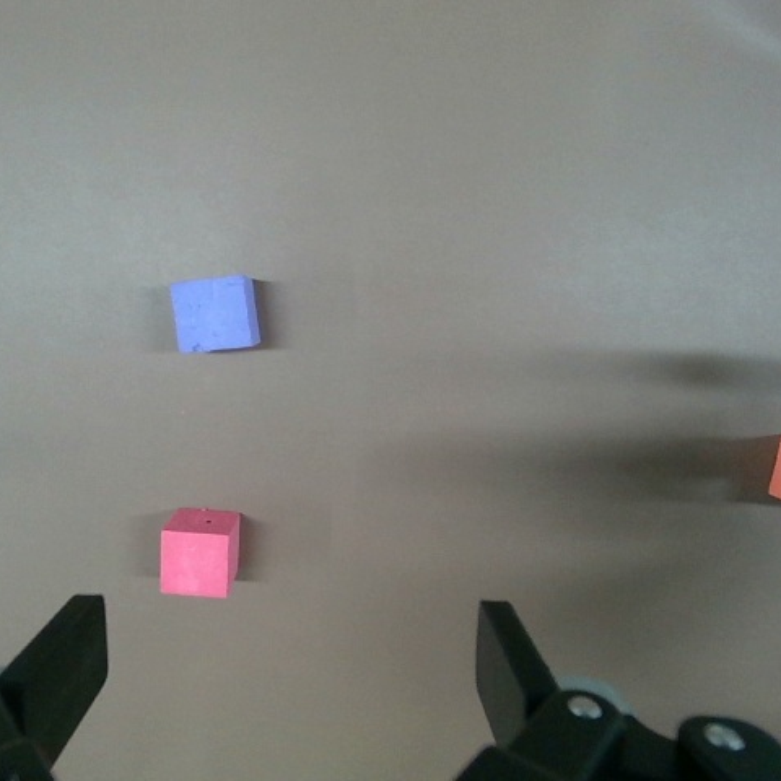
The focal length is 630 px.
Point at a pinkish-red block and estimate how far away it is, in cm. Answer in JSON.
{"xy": [199, 537], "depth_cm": 55.0}
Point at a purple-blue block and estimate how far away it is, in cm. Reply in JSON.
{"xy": [217, 316], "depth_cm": 52.3}
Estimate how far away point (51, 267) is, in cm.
57.4
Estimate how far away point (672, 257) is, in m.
0.565
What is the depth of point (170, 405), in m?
0.591
